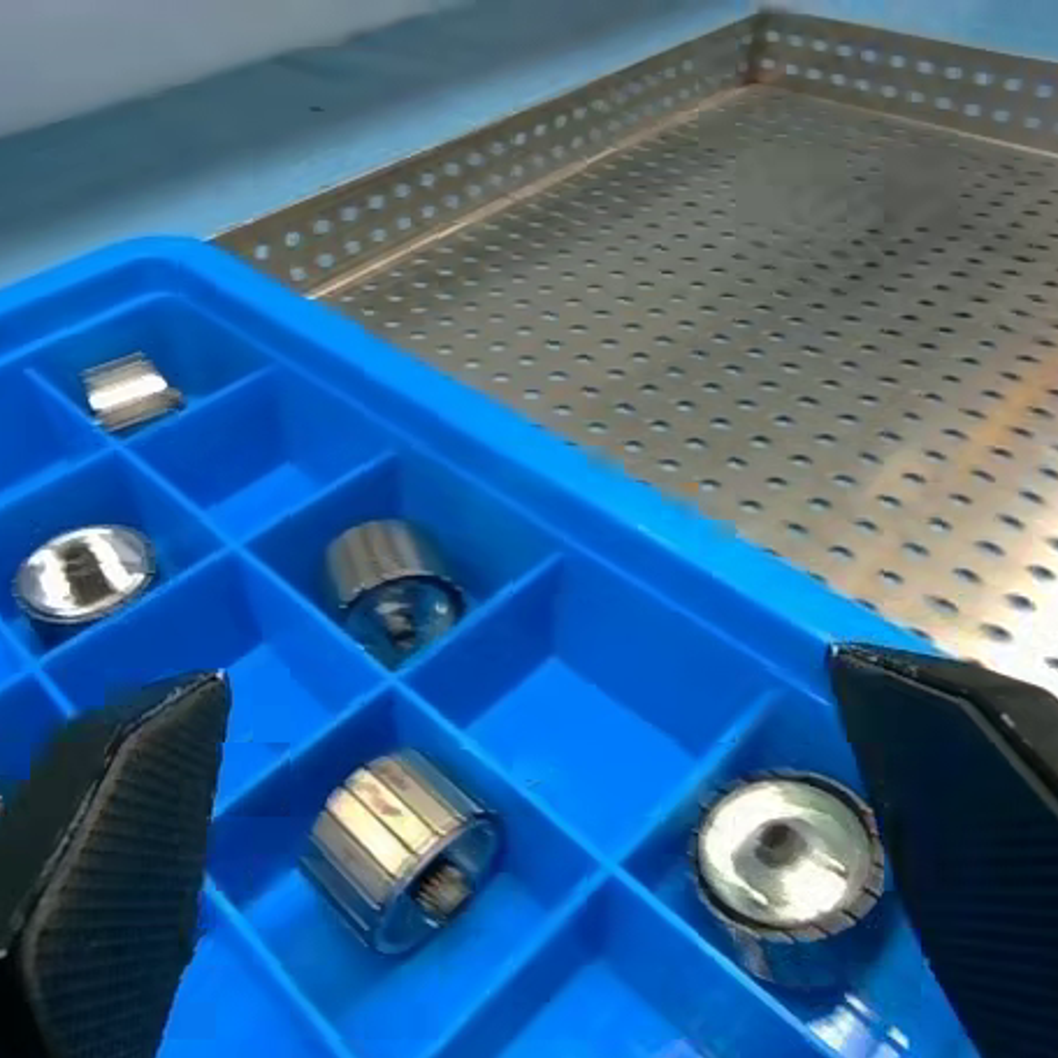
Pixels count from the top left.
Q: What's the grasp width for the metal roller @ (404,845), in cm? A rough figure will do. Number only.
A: 3
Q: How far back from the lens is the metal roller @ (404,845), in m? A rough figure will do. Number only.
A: 0.17
